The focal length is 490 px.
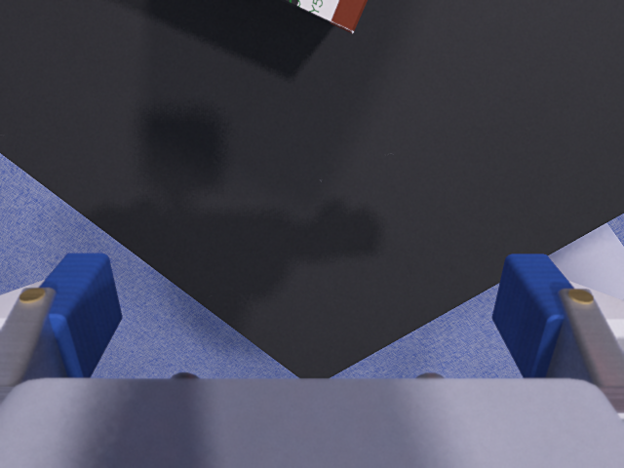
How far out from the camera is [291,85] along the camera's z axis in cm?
24.9

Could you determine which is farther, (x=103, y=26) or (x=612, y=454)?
(x=103, y=26)

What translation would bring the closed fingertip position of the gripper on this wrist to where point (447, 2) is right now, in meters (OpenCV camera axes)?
(0.062, -0.117, 0.101)

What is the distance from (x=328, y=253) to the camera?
30.5cm

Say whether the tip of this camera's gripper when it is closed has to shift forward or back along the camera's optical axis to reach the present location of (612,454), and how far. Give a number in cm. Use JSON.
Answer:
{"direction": "back", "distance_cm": 6.6}

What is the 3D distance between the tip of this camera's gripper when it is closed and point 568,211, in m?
0.21

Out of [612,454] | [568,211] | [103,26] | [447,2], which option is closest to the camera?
[612,454]

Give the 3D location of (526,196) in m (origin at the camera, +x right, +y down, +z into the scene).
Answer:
(0.117, -0.021, 0.267)

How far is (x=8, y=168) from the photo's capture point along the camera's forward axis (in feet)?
3.81

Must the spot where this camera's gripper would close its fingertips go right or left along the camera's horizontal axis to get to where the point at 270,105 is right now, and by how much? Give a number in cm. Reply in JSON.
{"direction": "left", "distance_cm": 2.1}

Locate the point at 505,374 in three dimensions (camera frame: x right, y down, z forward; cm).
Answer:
(53.6, 39.0, 134.8)

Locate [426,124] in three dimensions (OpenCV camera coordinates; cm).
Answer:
(5.9, -5.7, 25.1)

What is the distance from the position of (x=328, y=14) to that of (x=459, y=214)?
0.17m

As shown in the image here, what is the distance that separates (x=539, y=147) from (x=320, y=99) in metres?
0.12

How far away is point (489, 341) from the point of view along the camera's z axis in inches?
50.63

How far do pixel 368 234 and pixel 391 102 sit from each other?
8.2cm

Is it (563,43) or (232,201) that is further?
(232,201)

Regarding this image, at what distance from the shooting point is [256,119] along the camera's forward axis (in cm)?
26.1

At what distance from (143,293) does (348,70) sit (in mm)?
1225

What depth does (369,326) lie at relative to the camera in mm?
335

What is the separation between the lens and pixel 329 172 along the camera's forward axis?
0.897 ft

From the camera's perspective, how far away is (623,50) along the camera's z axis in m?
0.22

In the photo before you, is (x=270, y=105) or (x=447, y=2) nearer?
(x=447, y=2)

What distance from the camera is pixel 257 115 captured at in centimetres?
26.0

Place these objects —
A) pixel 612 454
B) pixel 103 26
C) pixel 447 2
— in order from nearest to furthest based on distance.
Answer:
pixel 612 454 < pixel 447 2 < pixel 103 26

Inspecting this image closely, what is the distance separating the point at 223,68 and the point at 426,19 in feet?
0.33
